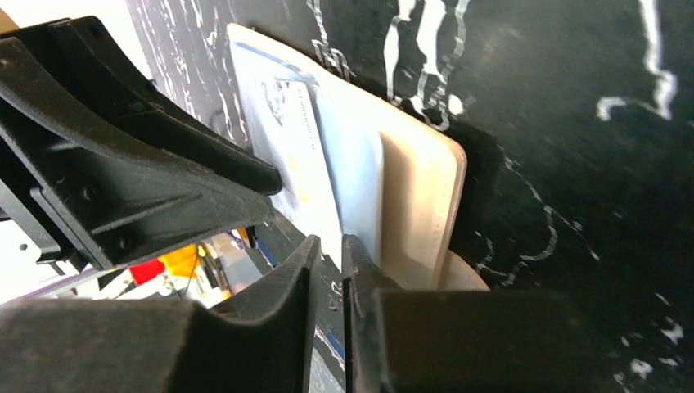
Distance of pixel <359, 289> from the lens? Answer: 8.4 centimetres.
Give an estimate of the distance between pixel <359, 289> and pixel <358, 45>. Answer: 7.8 centimetres.
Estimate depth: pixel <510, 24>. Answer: 7.3 centimetres.
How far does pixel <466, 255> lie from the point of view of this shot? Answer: 11.0 centimetres.
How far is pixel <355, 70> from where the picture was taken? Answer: 12.1 centimetres.
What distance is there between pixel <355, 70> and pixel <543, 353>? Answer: 10.9 centimetres.
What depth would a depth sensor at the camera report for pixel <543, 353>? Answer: 3.0 centimetres.
